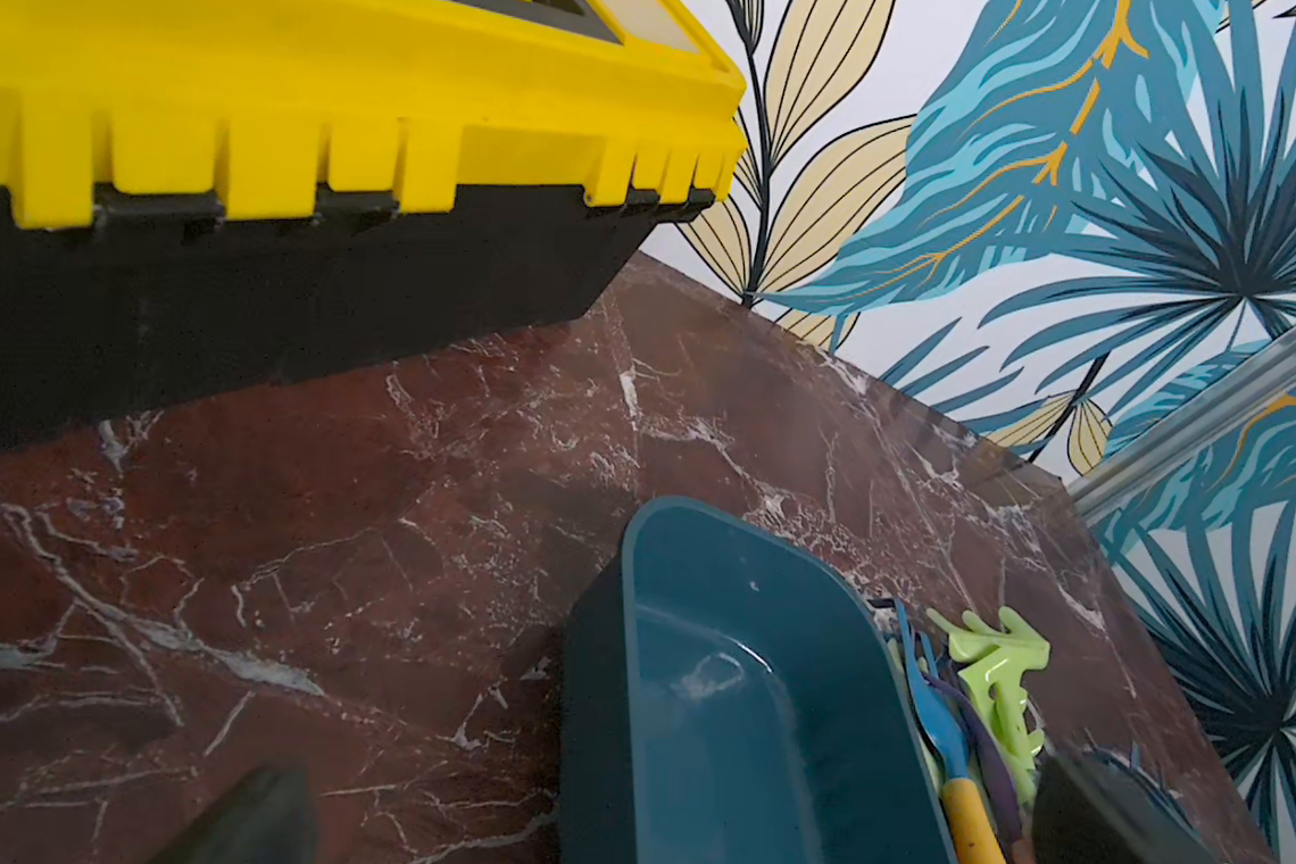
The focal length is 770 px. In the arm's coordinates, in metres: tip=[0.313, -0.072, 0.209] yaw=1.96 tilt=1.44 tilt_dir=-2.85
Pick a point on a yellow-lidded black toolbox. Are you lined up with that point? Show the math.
Yellow-lidded black toolbox: pixel (175, 34)
Spot straight below the gripper: below the picture
Offset right in the picture ≈ -0.121 m
Offset up in the picture ≈ 0.137 m
Picture right, in the arm's axes = (cos(yaw), sin(yaw)) = (cos(1.96), sin(1.96)) = (-0.379, 0.925)
Picture up, in the arm's axes = (-sin(yaw), cos(yaw)) = (-0.925, -0.379)
Move = offset right * picture right + offset up * picture up = -0.121 * (-0.379, 0.925) + 0.137 * (-0.925, -0.379) = (-0.081, -0.164) m
Target = tip + move = (0.313, -0.072) + (-0.081, -0.164) = (0.232, -0.236) m
Length of the move = sqrt((-0.081)^2 + (-0.164)^2) = 0.183 m
Lined up (within 0.02 m)? 0.183 >= 0.02, so no
